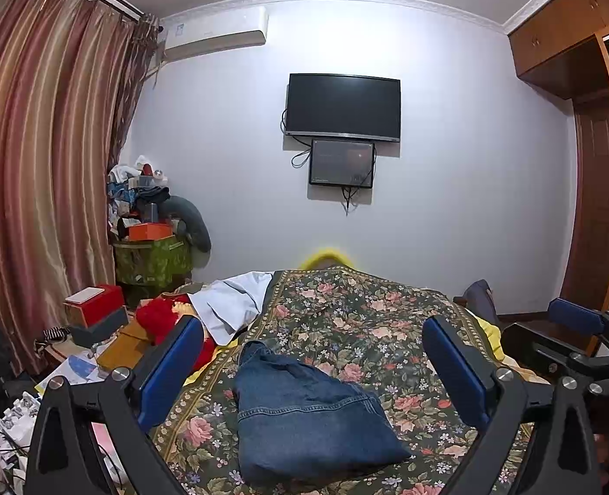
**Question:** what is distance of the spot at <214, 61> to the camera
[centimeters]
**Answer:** Around 158.8 centimeters.

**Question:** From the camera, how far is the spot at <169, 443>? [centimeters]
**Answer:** It's about 31.4 centimeters away.

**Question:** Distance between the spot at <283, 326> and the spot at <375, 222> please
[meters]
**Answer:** They're about 1.149 meters apart.

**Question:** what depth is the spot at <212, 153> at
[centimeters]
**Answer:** That's 173.1 centimeters.

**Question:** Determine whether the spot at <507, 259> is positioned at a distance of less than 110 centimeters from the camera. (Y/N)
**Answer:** N

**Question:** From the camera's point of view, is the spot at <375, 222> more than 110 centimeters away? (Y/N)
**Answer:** Y

